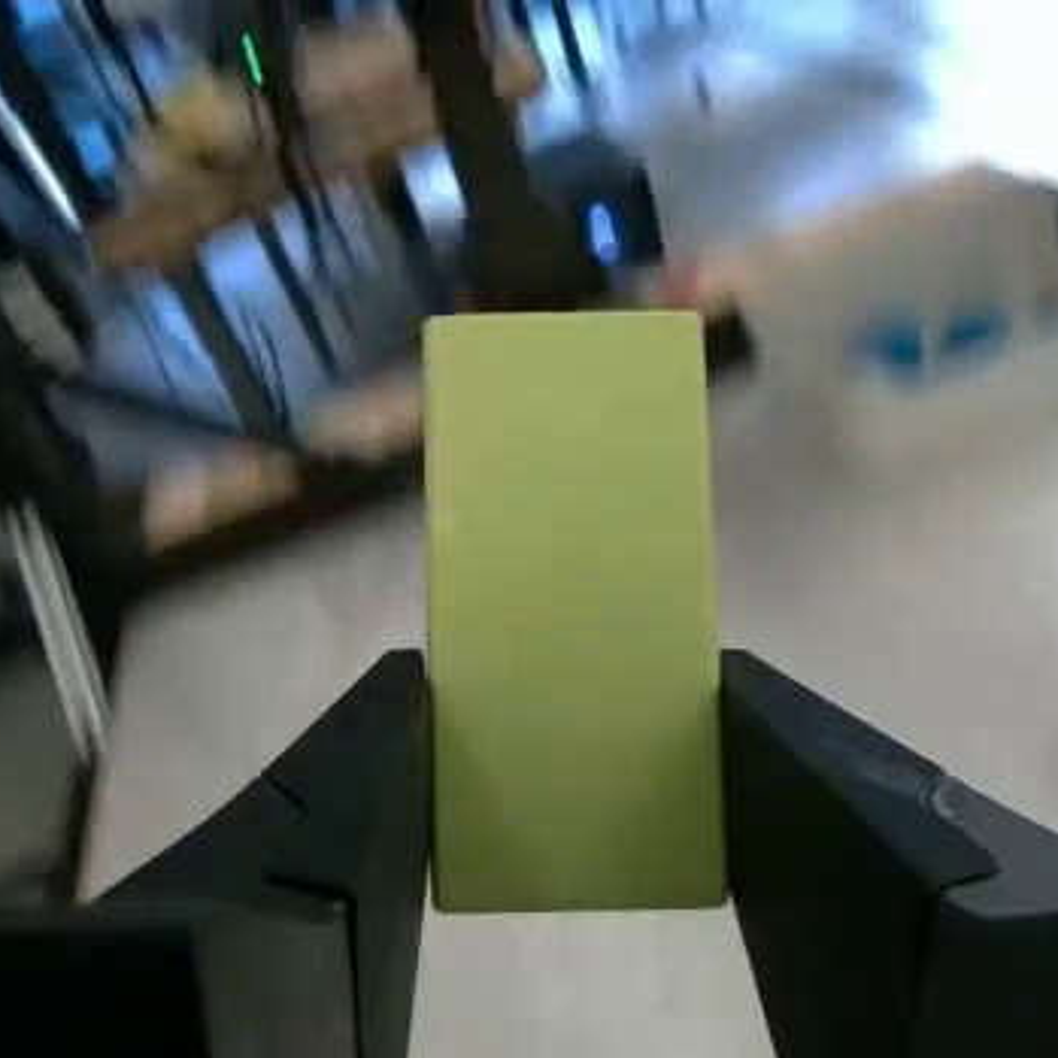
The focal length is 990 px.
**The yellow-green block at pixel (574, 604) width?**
2.9cm or so.

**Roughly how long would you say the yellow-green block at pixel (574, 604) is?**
Maybe 5.9cm.

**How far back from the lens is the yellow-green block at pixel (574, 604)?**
Its depth is about 10.0cm.

